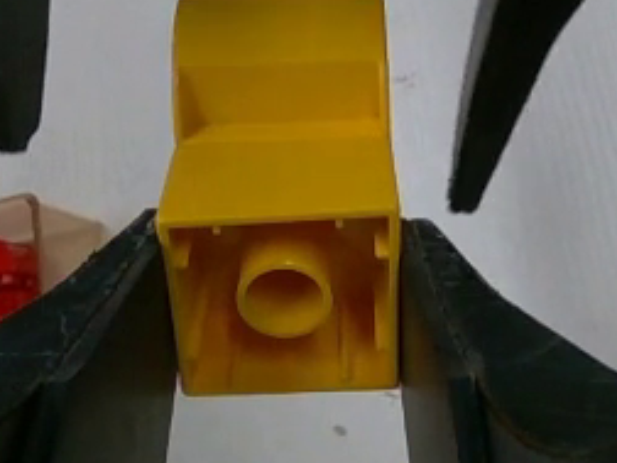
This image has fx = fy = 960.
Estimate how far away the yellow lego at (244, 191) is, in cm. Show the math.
Physical size ≈ 3.1 cm
Edge pixels: (163, 195), (396, 186)
Size in the image = sqrt((396 - 163)^2 + (195 - 186)^2) = 233 px
Distance = focal length * physical size / size in the image = 960 * 3.1 / 233 = 12.8 cm
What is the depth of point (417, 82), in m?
0.433
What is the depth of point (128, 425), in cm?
10.6
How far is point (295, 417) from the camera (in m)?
0.415
